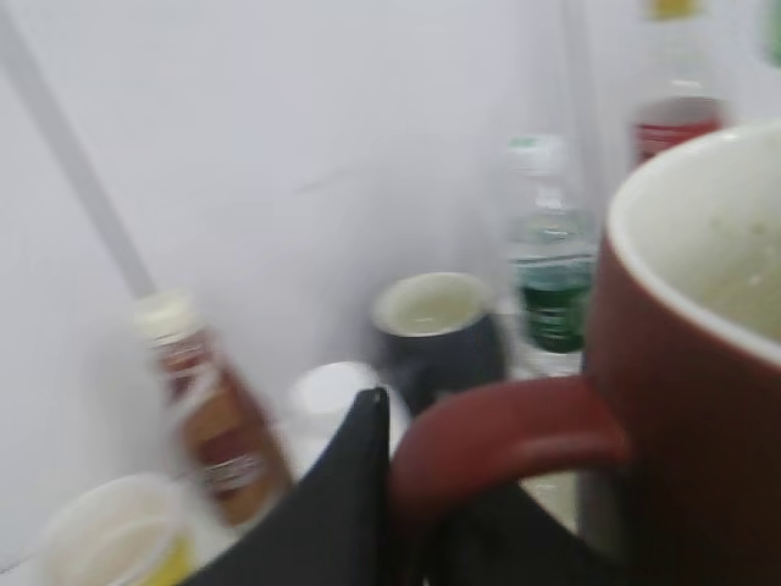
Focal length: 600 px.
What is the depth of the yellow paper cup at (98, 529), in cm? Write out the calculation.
True span ≈ 7.3 cm
Opposite edges: (45, 529), (184, 529)
Span in pixels = 184 - 45 = 139 px
Distance from the camera = focal length · true span / span in pixels = 600 · 7.3 / 139 = 31.5 cm
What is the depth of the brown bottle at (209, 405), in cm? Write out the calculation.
True span ≈ 4.5 cm
Opposite edges: (173, 424), (245, 388)
Span in pixels = √((245 - 173)² + (424 - 388)²) = 80 px
Distance from the camera = focal length · true span / span in pixels = 600 · 4.5 / 80 = 33.8 cm
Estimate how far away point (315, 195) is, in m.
0.436
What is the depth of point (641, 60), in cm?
43.6
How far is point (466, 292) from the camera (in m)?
0.432
